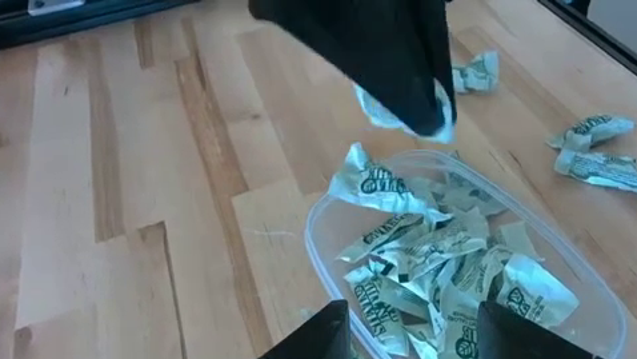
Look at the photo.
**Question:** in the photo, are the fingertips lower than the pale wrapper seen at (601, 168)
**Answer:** yes

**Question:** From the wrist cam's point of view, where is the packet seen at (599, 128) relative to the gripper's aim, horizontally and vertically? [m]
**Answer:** right: 0.138 m and up: 0.030 m

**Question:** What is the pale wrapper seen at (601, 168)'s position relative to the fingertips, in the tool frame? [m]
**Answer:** right: 0.130 m, up: 0.009 m and forward: 0.171 m

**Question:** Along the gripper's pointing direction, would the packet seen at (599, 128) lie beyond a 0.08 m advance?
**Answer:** yes

